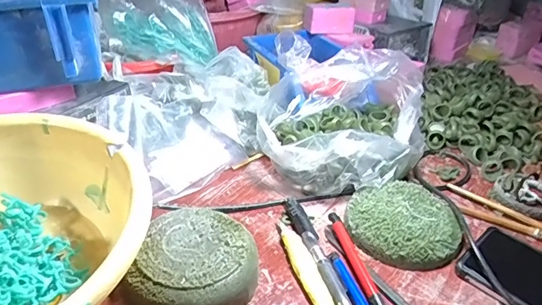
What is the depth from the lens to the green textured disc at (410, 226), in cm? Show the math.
Opposite edges: (345, 225), (460, 226)
Physical span across the line of sight ≈ 11.0 cm
Span in pixels = √((460 - 345)² + (226 - 225)²) = 115 px
Focal length ≈ 450 px
Distance = focal length × physical span / span in pixels = 450 × 11.0 / 115 = 43.0 cm
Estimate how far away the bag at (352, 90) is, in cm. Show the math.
Opposite edges: (257, 112), (420, 112)
Physical span across the line of sight ≈ 19.2 cm
Span in pixels = 420 - 257 = 163 px
Distance = focal length × physical span / span in pixels = 450 × 19.2 / 163 = 53.0 cm
